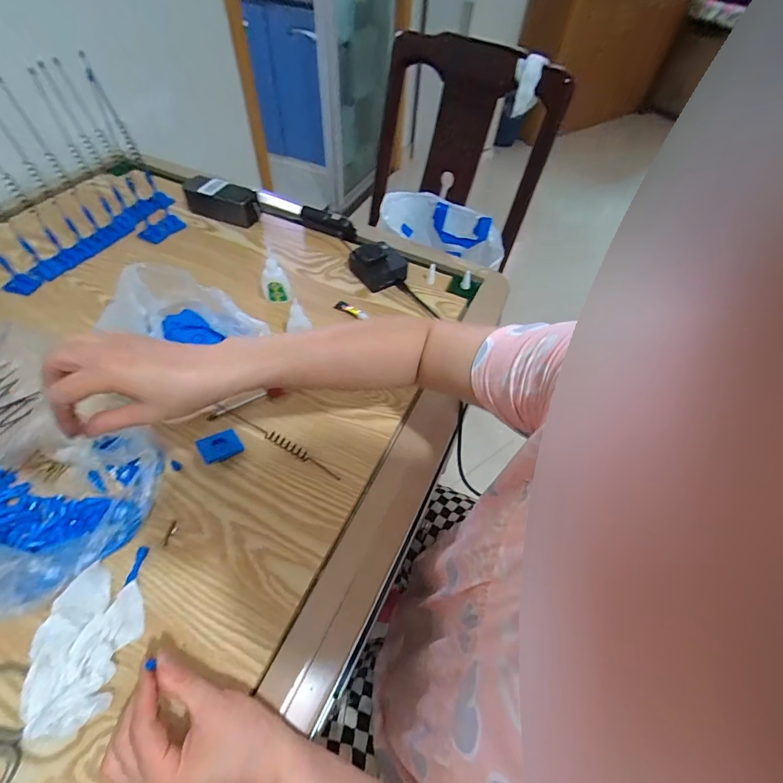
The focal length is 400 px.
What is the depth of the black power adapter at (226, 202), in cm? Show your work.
Opposite edges: (182, 188), (260, 212)
True size ≈ 14.9 cm
Size in the image = √((260 − 182)² + (212 − 188)²) = 82 px
Distance = focal length × true size ÷ size in the image = 400 × 14.9 ÷ 82 = 72.7 cm
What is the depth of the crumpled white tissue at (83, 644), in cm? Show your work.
Opposite edges: (139, 548), (50, 739)
True size ≈ 17.5 cm
Size in the image = √((139 − 50)² + (739 − 548)²) = 211 px
Distance = focal length × true size ÷ size in the image = 400 × 17.5 ÷ 211 = 33.2 cm
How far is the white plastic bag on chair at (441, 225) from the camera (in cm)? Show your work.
Opposite edges: (381, 203), (503, 248)
True size ≈ 30.1 cm
Size in the image = √((503 − 381)² + (248 − 203)²) = 130 px
Distance = focal length × true size ÷ size in the image = 400 × 30.1 ÷ 130 = 92.6 cm
